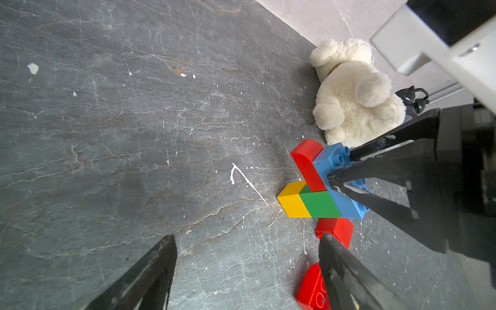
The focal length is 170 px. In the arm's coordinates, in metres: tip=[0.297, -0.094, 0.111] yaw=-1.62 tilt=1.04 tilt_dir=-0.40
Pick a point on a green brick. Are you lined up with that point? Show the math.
Green brick: at (319, 204)
Spot straight below the gripper: (197, 244)
Error right in the image ≈ 0.113 m
Error up in the image ≈ 0.037 m
Image right, in the arm's axes = (cos(yaw), sin(yaw)) = (cos(-1.62), sin(-1.62)) = (-0.049, -0.999)
Image up, in the arm's axes = (-sin(yaw), cos(yaw)) = (0.999, -0.049)
Move = error right · image right + error up · image up = 0.113 · (-0.049, -0.999) + 0.037 · (0.999, -0.049) = (0.031, -0.115) m
New position = tip + move = (0.297, -0.094) + (0.031, -0.115) = (0.328, -0.209) m
Length of the move = √(0.031² + (-0.115)²) = 0.119 m
Lined up (within 0.02 m)? 0.119 ≥ 0.02, so no
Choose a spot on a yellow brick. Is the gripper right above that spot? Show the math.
Yellow brick: at (292, 200)
Spot straight below the gripper: (197, 244)
Error right in the image ≈ 0.109 m
Error up in the image ≈ 0.045 m
Image right, in the arm's axes = (cos(yaw), sin(yaw)) = (cos(-1.62), sin(-1.62)) = (-0.049, -0.999)
Image up, in the arm's axes = (-sin(yaw), cos(yaw)) = (0.999, -0.049)
Move = error right · image right + error up · image up = 0.109 · (-0.049, -0.999) + 0.045 · (0.999, -0.049) = (0.040, -0.111) m
New position = tip + move = (0.297, -0.094) + (0.040, -0.111) = (0.337, -0.205) m
Length of the move = √(0.040² + (-0.111)²) = 0.118 m
Lined up (within 0.02 m)? 0.118 ≥ 0.02, so no
